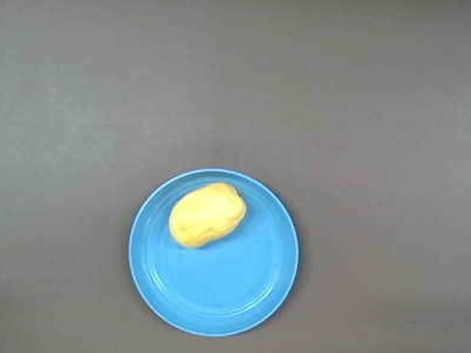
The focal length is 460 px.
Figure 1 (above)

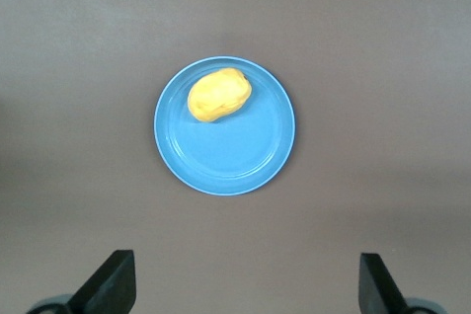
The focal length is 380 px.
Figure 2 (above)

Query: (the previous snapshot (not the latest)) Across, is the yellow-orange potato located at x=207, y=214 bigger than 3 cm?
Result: yep
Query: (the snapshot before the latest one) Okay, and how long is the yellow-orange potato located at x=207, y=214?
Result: 8.8 cm
